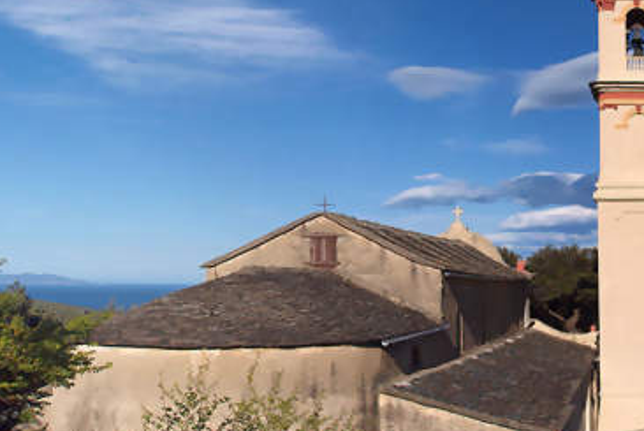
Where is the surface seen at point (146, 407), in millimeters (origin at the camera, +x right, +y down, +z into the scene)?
(-3793, 4156, 18210)

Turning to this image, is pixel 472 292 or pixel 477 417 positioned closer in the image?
pixel 477 417

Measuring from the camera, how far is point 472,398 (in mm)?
17861

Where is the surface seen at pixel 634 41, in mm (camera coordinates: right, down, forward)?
(10372, -5778, 26772)

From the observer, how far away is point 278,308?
19599 mm

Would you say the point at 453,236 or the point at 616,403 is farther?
the point at 453,236

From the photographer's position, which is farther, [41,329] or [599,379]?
[599,379]

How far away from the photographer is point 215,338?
18.0 metres

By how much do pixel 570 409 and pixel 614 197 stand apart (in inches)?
402

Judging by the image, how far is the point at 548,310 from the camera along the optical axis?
46.7m

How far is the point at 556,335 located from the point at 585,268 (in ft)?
56.6

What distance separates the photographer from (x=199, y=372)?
58.3 feet

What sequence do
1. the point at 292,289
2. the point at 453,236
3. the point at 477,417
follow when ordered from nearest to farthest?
the point at 477,417, the point at 292,289, the point at 453,236

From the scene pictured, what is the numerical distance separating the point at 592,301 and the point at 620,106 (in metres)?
23.2

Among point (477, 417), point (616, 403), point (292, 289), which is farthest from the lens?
point (616, 403)

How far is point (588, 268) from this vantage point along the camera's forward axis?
4743 centimetres

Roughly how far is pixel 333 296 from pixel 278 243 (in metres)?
3.53

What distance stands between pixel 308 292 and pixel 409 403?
184 inches

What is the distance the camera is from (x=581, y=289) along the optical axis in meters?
46.9

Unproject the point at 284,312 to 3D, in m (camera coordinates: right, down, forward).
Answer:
(-0.87, 2.25, 19.36)

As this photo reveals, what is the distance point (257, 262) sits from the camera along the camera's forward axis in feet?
80.6

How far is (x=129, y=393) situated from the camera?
18414mm

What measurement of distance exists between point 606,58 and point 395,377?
13352mm
